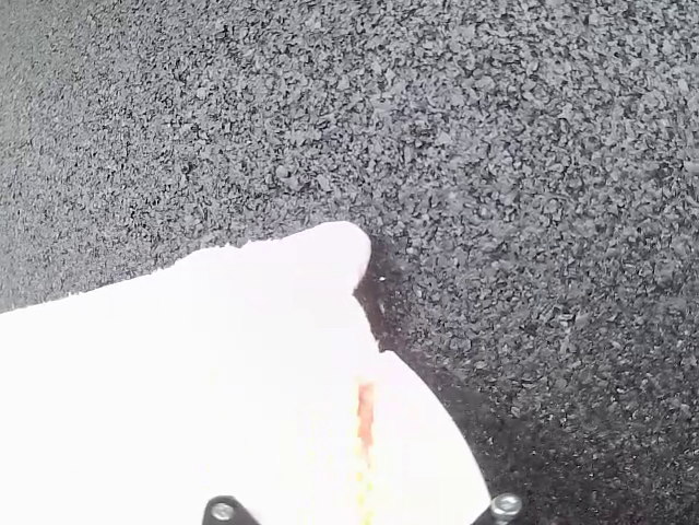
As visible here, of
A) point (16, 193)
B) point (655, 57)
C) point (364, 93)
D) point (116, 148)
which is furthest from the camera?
point (16, 193)

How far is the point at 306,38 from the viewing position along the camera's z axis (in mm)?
115

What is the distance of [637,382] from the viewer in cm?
9.0

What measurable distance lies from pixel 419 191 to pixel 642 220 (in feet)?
0.132

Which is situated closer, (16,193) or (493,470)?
(493,470)

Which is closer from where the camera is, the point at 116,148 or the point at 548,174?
the point at 548,174

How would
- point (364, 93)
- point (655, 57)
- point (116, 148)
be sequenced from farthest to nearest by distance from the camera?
point (116, 148), point (364, 93), point (655, 57)

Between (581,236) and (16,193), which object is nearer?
(581,236)

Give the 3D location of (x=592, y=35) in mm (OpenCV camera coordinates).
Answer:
(41, -41, 90)

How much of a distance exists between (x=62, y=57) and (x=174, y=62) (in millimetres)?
55

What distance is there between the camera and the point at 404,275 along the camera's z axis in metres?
0.108

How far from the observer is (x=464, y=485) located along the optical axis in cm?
9.5

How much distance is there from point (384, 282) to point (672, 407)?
58 millimetres

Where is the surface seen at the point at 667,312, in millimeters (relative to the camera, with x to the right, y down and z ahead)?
(51, 6, 87)

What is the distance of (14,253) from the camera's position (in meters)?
0.170

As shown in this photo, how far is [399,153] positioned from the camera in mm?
108

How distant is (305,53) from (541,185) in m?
0.055

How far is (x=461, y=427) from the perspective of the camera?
0.103 m

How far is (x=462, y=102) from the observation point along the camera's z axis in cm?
10.2

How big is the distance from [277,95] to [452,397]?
69mm

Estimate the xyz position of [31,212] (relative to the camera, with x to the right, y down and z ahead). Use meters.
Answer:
(-0.103, -0.019, 0.163)

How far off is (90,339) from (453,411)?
0.092m

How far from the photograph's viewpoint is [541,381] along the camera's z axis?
0.098 meters
